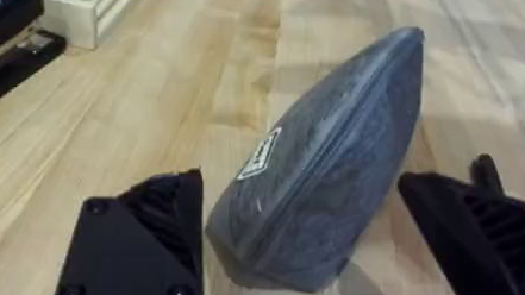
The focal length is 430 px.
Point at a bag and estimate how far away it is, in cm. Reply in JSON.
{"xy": [320, 204], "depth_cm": 20.5}
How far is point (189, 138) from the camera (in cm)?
32.7
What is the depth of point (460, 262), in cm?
13.8
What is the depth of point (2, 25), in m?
0.32
